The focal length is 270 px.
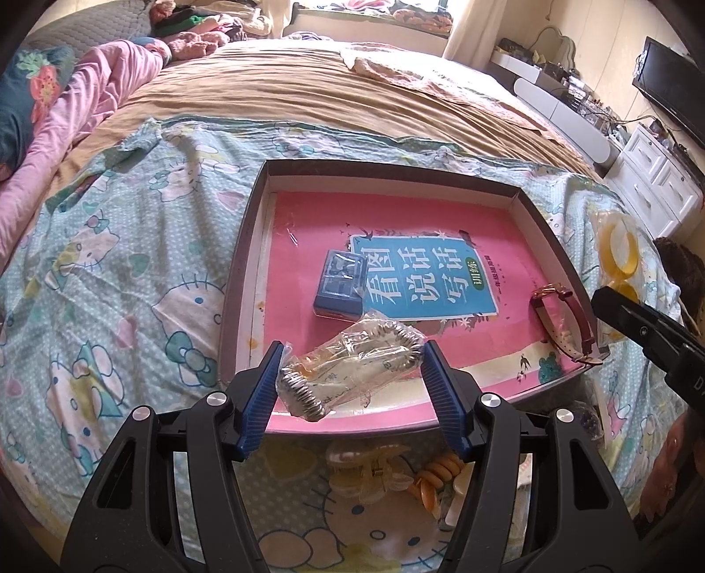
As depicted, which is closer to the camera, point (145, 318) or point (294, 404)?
point (294, 404)

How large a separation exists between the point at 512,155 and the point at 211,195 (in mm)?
512

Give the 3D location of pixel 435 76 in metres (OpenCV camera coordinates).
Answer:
(0.304, -0.743, 0.743)

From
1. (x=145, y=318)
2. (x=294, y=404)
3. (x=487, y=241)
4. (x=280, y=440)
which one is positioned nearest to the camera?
(x=294, y=404)

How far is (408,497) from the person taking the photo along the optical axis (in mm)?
123

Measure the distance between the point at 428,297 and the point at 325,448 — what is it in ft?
0.438

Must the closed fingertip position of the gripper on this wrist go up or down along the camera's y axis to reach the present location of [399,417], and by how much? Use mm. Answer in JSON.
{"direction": "down", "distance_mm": 48}

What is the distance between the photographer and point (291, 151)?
12.05 inches

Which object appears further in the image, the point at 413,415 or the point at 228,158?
the point at 228,158

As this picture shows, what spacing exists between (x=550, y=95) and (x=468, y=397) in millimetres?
2212

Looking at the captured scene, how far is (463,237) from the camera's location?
25.7cm

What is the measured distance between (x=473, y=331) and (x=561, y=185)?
393 millimetres

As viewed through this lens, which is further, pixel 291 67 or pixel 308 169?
pixel 291 67

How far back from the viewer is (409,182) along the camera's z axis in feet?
0.880

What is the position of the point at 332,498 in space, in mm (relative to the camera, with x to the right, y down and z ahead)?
(-11, 125, 120)

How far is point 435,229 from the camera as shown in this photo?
0.256m

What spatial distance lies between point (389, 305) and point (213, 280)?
135mm

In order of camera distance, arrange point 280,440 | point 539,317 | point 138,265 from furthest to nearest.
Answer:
1. point 539,317
2. point 138,265
3. point 280,440

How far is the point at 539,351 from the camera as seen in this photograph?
0.631 ft

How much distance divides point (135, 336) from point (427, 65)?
1292 mm

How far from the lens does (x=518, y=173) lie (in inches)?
14.65

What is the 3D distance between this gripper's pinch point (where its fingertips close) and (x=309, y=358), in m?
0.030

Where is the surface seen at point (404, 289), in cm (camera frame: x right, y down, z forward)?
(4.1, 0.6, 20.7)

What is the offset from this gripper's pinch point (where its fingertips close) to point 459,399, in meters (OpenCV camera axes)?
(0.034, 0.003, -0.054)

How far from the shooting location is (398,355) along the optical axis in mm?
111

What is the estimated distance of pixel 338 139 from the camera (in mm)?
339

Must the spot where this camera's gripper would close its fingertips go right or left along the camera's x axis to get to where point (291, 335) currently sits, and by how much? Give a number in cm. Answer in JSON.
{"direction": "left", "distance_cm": 4.0}
